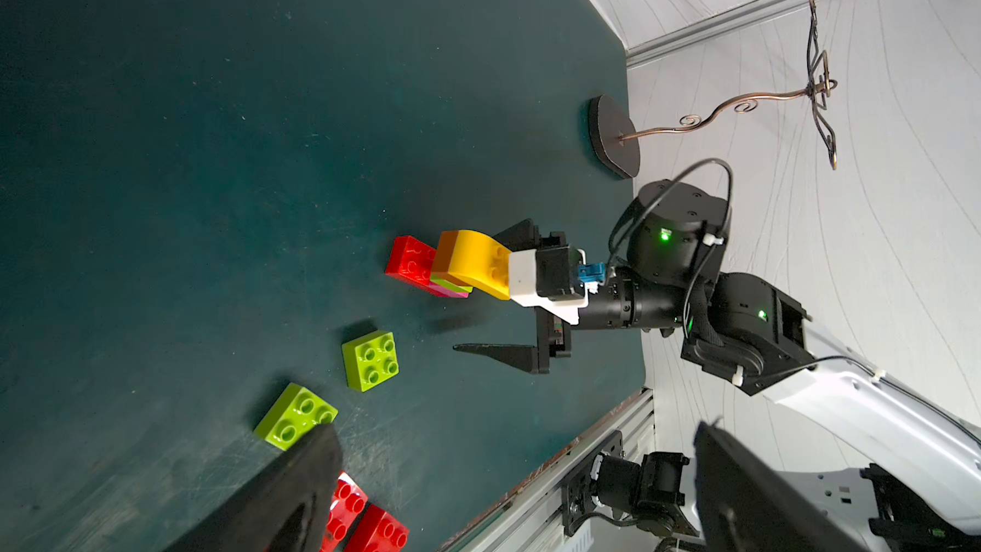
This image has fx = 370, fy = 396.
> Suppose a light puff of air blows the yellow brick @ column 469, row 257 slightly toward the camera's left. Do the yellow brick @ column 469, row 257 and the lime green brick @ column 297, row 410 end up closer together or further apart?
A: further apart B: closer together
B
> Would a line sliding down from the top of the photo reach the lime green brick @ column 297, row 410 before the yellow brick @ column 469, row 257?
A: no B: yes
A
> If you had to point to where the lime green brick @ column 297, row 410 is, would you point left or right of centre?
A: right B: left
B
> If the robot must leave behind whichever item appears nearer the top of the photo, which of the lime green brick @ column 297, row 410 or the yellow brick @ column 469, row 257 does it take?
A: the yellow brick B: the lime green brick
B
